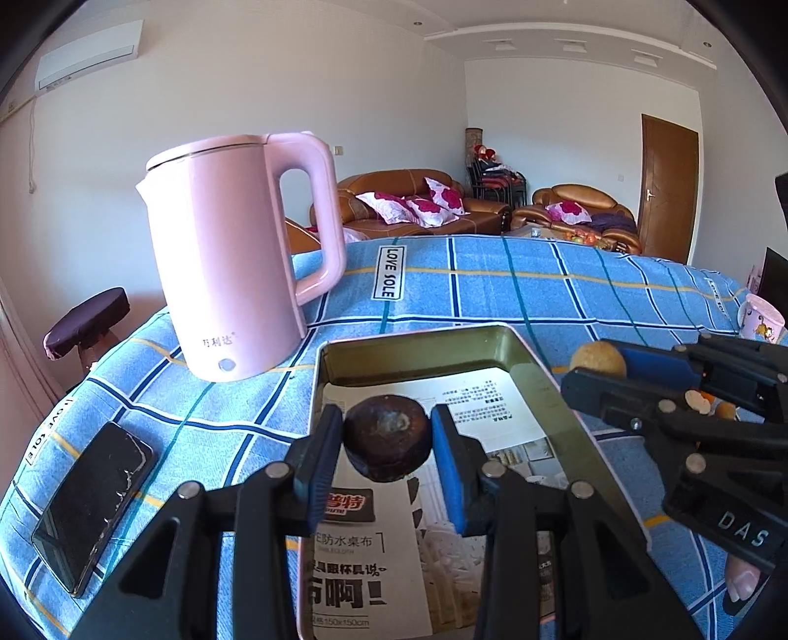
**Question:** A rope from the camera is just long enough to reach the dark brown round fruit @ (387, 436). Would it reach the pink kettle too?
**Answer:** no

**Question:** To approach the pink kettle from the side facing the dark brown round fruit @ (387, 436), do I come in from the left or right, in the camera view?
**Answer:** right

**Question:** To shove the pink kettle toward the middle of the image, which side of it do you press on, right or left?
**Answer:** left

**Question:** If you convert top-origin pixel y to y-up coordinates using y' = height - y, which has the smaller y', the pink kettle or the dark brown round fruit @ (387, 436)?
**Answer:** the dark brown round fruit

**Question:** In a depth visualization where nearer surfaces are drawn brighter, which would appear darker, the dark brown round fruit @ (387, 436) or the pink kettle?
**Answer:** the pink kettle

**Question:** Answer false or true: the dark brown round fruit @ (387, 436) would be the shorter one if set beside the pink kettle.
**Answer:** true

